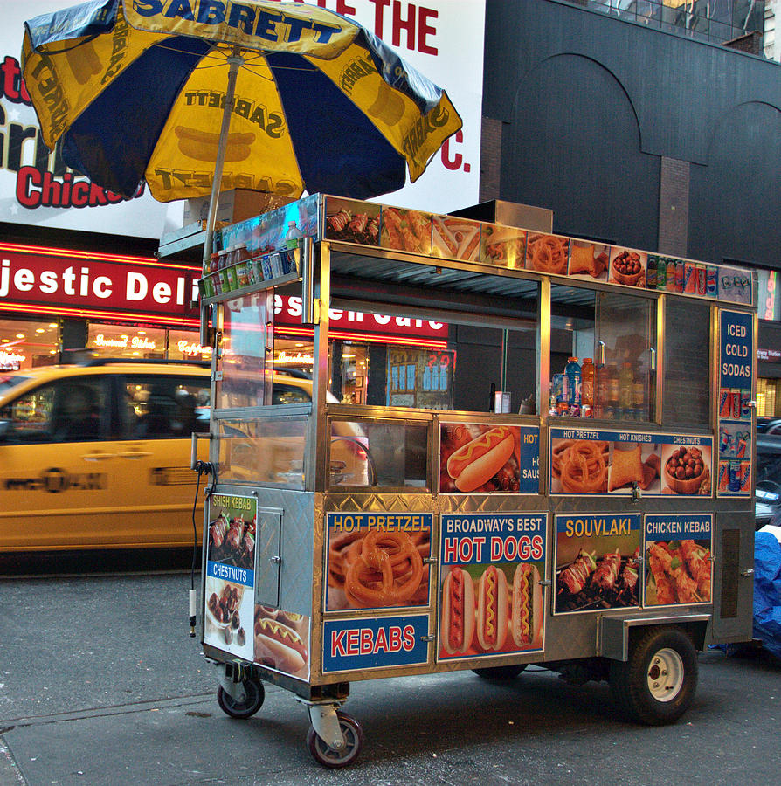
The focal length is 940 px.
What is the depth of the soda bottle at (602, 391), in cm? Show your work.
Endpoints: (601, 365), (600, 419)
Actual size ≈ 33.9 cm
Apparent size = √((601 − 600)² + (419 − 365)²) = 54 px
Depth = focal length × actual size ÷ apparent size = 940 × 33.9 ÷ 54 = 590.1 cm
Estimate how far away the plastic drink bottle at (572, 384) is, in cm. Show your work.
Endpoints: (571, 356), (574, 405)
Actual size ≈ 30.2 cm
Apparent size = √((574 − 571)² + (405 − 356)²) = 49 px
Depth = focal length × actual size ÷ apparent size = 940 × 30.2 ÷ 49 = 579.3 cm
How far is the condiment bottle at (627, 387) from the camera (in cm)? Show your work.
Endpoints: (626, 361), (626, 419)
Actual size ≈ 37.6 cm
Apparent size = 419 − 361 = 58 px
Depth = focal length × actual size ÷ apparent size = 940 × 37.6 ÷ 58 = 609.4 cm
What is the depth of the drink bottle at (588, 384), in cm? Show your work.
Endpoints: (587, 357), (587, 417)
Actual size ≈ 37.5 cm
Apparent size = 417 − 357 = 60 px
Depth = focal length × actual size ÷ apparent size = 940 × 37.5 ÷ 60 = 587.5 cm
